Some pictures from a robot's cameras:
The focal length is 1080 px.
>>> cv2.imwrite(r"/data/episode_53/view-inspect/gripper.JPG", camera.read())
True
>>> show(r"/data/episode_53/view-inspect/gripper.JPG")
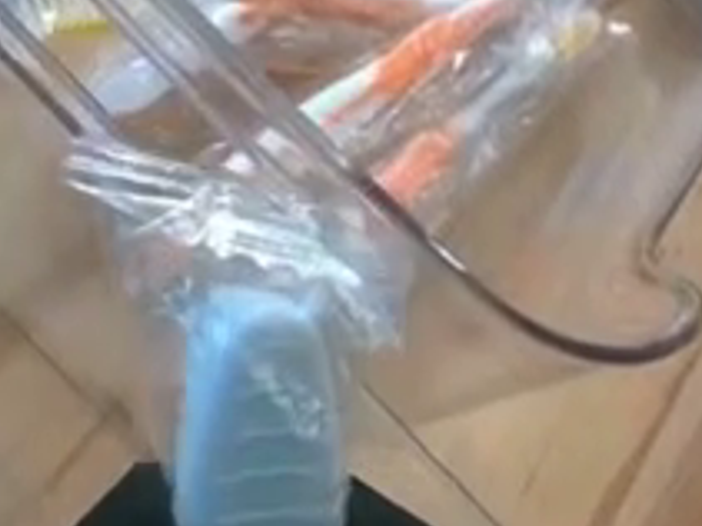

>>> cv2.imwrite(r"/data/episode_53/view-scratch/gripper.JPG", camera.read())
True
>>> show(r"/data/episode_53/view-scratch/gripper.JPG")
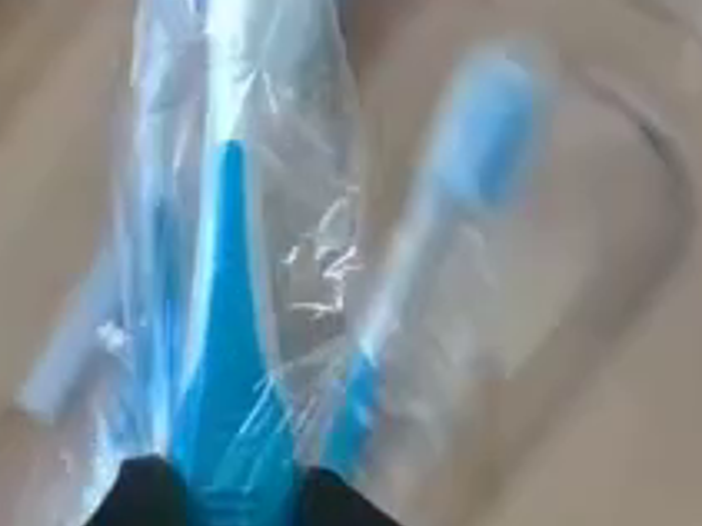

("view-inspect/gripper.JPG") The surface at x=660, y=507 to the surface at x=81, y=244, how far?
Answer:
About 168 mm apart.
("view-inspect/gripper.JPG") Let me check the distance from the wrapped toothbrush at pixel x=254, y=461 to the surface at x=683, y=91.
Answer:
It's about 331 mm.
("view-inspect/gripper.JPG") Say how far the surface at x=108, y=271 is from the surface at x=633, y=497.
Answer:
roughly 152 mm
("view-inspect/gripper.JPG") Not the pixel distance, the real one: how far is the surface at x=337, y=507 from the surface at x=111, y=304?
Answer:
145 mm
